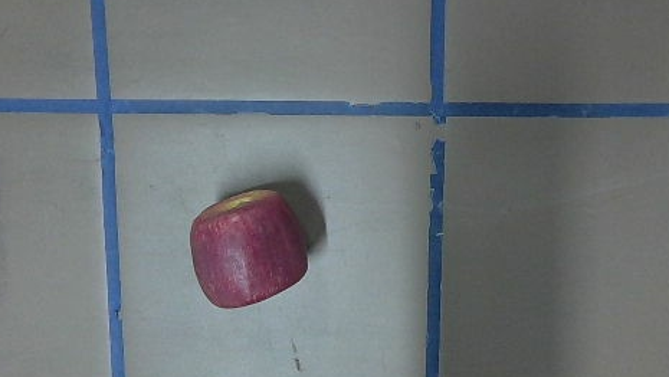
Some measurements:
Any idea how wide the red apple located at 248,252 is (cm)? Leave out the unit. 7.7
